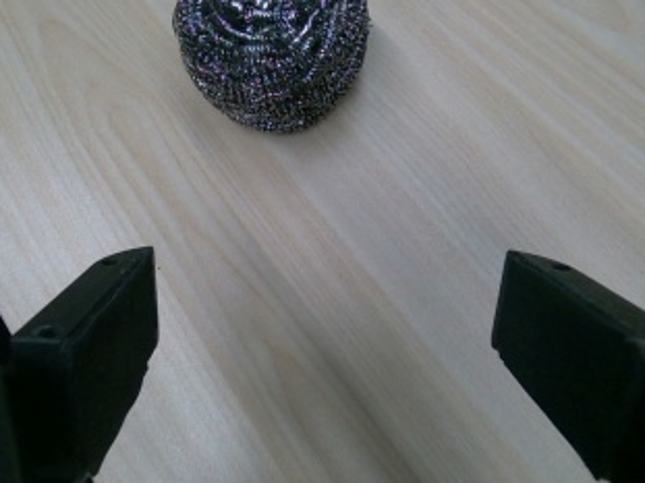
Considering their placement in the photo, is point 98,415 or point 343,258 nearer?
point 98,415

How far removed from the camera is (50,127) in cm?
15.7

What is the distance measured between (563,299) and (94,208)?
14.2 centimetres

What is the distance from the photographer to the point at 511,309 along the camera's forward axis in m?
0.093

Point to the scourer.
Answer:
[272, 52]

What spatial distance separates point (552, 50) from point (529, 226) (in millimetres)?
68

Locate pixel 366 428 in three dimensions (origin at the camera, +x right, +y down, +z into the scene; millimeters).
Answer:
(13, 57, 139)

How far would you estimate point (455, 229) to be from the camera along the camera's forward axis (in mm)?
154

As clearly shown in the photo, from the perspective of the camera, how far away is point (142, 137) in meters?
0.158

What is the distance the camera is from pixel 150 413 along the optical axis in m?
0.137

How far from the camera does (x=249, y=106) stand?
13.8 cm

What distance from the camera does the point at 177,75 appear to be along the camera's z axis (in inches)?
6.47

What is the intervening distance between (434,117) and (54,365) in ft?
0.470

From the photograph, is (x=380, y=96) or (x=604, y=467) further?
(x=380, y=96)

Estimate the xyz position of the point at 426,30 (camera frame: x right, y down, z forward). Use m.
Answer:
(0.038, -0.079, 0.171)

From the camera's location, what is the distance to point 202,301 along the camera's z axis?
5.73 inches

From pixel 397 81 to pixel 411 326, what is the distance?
8.7cm

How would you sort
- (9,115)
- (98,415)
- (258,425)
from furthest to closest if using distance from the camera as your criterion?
(9,115)
(258,425)
(98,415)
